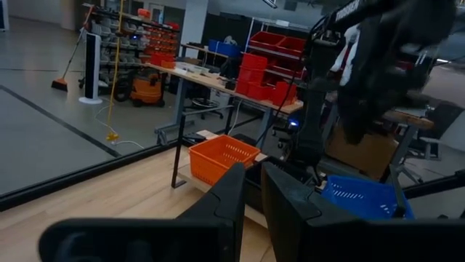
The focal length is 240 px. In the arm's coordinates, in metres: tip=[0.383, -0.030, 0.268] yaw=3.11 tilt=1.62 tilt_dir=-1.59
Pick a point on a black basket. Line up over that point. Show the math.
Black basket: pixel (252, 186)
Where the gripper would land: below the picture
Gap right in the picture ≈ 0.072 m
Gap up in the picture ≈ 0.299 m
Picture right, in the arm's axes = (cos(yaw), sin(yaw)) = (cos(3.11), sin(3.11)) = (-1.000, 0.032)
Picture up, in the arm's axes = (-sin(yaw), cos(yaw)) = (-0.032, -1.000)
Move = gap right × picture right + gap up × picture up = 0.072 × (-1.000, 0.032) + 0.299 × (-0.032, -1.000) = (-0.082, -0.297) m
New position = tip + move = (0.383, -0.030) + (-0.082, -0.297) = (0.301, -0.327) m
Length of the move = √((-0.082)² + (-0.297)²) = 0.308 m
Already lined up (within 0.02 m)? 0.308 ≥ 0.02, so no
